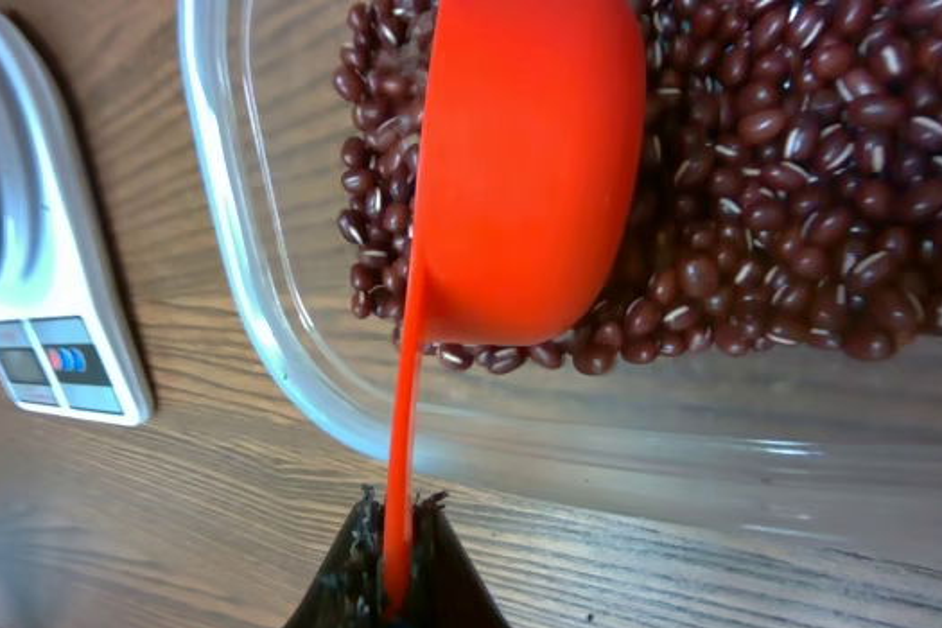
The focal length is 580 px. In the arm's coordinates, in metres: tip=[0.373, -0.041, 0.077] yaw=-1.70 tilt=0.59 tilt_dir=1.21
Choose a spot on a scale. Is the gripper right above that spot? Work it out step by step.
Scale: at (47, 316)
Spot straight below the gripper: (581, 369)
Error right in the image ≈ -0.272 m
Error up in the image ≈ -0.025 m (measured parallel to the ground, though from here the point appears above the landing spot)
Image right, in the arm's axes = (cos(yaw), sin(yaw)) = (cos(-1.70), sin(-1.70)) = (-0.129, -0.992)
Image up, in the arm's axes = (-sin(yaw), cos(yaw)) = (0.992, -0.129)
Move = error right · image right + error up · image up = -0.272 · (-0.129, -0.992) + (-0.025) · (0.992, -0.129) = (0.010, 0.273) m
New position = tip + move = (0.373, -0.041) + (0.010, 0.273) = (0.383, 0.232) m
Distance to move = √(0.010² + 0.273²) = 0.273 m
Lined up (within 0.02 m)? 0.273 ≥ 0.02, so no
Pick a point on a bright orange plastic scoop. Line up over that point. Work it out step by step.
Bright orange plastic scoop: at (533, 106)
Spot straight below the gripper: (581, 369)
Error right in the image ≈ 0.007 m (measured parallel to the ground, though from here the point appears left of the landing spot)
Error up in the image ≈ 0.067 m
Image right, in the arm's axes = (cos(yaw), sin(yaw)) = (cos(-1.70), sin(-1.70)) = (-0.129, -0.992)
Image up, in the arm's axes = (-sin(yaw), cos(yaw)) = (0.992, -0.129)
Move = error right · image right + error up · image up = 0.007 · (-0.129, -0.992) + 0.067 · (0.992, -0.129) = (0.066, -0.016) m
New position = tip + move = (0.373, -0.041) + (0.066, -0.016) = (0.439, -0.057) m
Distance to move = √(0.066² + (-0.016)²) = 0.068 m
Lined up before moving (within 0.02 m)? 0.068 ≥ 0.02, so no
